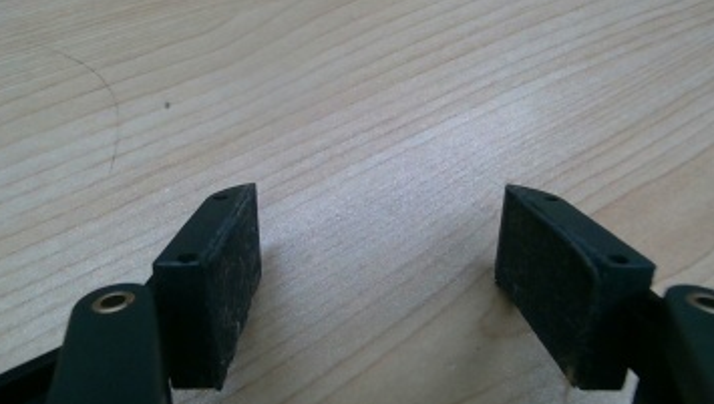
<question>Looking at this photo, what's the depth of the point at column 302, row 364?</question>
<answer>Its depth is about 4.3 inches.</answer>
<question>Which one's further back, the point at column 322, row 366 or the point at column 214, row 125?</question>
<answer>The point at column 214, row 125 is further.</answer>
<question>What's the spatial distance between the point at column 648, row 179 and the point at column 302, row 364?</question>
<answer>Close to 5.9 inches.</answer>
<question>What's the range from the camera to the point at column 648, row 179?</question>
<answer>Its depth is about 6.8 inches.</answer>
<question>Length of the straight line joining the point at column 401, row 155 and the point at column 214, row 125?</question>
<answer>Close to 2.8 inches.</answer>
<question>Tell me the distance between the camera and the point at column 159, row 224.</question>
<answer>About 4.8 inches.</answer>
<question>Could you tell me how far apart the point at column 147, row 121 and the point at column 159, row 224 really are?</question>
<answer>~1.8 inches</answer>
